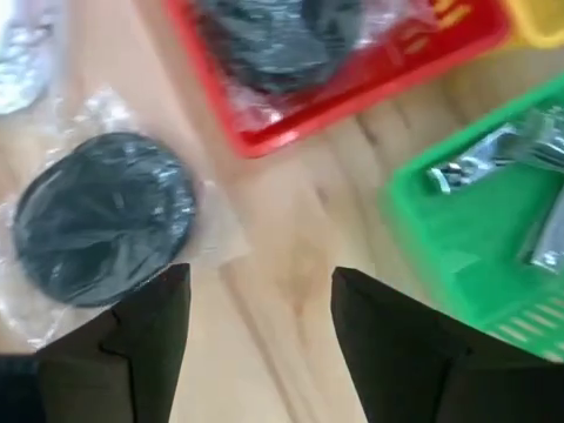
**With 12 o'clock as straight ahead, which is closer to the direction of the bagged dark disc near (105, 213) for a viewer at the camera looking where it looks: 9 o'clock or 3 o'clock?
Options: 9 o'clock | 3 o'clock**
9 o'clock

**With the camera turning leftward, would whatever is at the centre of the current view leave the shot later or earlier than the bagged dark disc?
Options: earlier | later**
earlier

